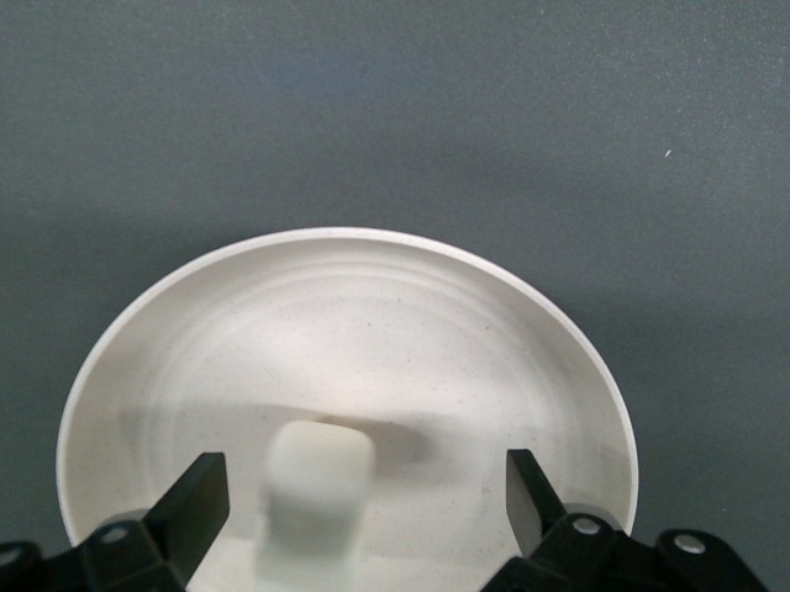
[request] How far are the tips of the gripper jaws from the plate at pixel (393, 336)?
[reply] 5.1 cm
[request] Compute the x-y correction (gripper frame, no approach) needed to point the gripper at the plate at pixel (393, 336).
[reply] right 0.8 cm, then up 4.9 cm
